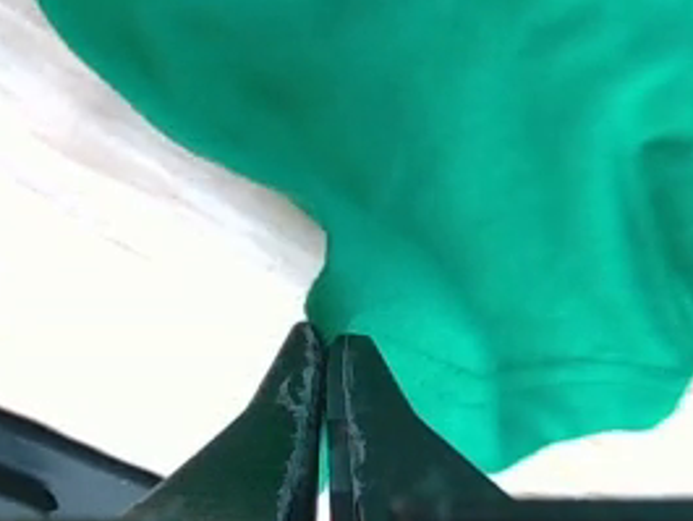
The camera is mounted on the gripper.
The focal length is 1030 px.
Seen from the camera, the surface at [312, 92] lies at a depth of 19.5 centimeters.
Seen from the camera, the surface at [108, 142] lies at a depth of 19.5 centimeters.
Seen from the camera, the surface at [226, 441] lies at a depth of 10.4 centimeters.
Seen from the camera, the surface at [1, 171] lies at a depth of 19.3 centimeters.
